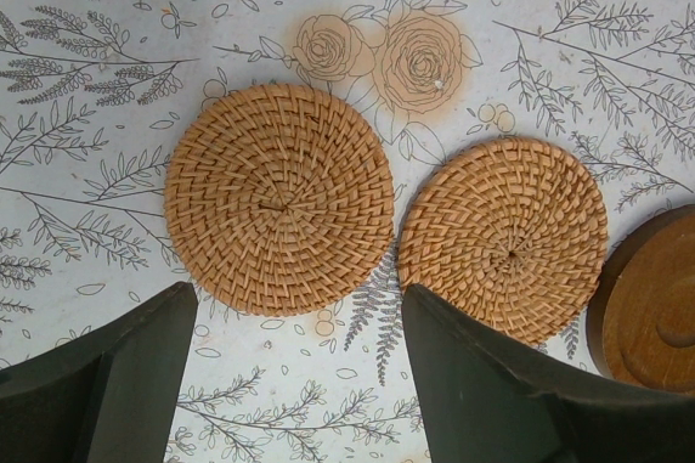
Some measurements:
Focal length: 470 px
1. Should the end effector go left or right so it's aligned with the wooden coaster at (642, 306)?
right
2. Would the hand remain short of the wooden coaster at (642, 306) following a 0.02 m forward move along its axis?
yes
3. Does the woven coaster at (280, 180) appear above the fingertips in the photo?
yes
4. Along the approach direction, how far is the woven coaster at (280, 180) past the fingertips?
6.2 cm
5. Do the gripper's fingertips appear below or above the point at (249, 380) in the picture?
above
